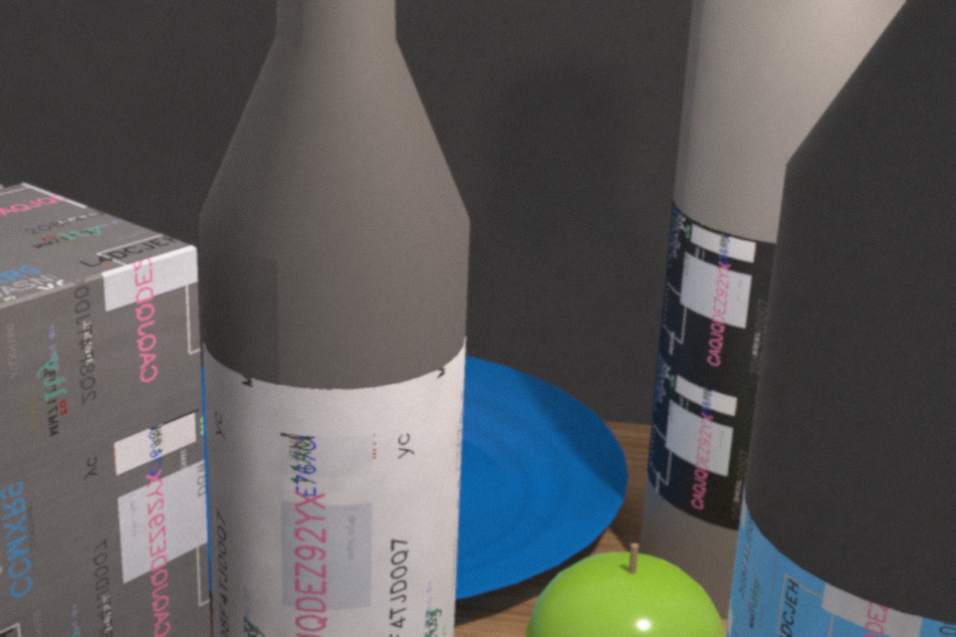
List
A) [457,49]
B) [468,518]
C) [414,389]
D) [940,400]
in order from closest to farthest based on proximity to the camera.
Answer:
[940,400]
[414,389]
[468,518]
[457,49]

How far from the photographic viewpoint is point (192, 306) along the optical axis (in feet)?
1.184

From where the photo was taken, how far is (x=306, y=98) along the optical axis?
14.64 inches

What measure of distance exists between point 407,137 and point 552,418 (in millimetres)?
314

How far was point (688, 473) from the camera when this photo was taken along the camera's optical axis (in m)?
0.544

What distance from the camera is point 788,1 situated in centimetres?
46.8

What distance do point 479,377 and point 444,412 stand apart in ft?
0.992

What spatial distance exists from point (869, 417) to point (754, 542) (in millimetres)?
52

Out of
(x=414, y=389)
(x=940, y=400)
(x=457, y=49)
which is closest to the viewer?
(x=940, y=400)

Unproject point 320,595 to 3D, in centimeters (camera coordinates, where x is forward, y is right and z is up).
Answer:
(40.9, -4.5, -7.9)

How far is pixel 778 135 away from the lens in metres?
0.481

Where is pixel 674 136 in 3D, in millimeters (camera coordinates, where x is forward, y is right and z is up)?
(986, 135, 125)

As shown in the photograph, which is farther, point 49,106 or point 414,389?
point 49,106

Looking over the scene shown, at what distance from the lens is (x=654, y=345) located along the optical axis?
1047 mm

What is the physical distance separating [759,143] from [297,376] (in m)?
0.191

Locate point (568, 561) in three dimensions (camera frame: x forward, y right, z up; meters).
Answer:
(0.589, 0.037, -0.100)

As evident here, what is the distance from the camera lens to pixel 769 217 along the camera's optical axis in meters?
0.492

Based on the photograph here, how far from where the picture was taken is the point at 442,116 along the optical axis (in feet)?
3.280

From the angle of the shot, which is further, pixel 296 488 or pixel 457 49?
pixel 457 49

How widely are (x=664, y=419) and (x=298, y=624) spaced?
0.629 ft

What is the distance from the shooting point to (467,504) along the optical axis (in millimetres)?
621

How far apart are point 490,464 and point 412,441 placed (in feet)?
0.846
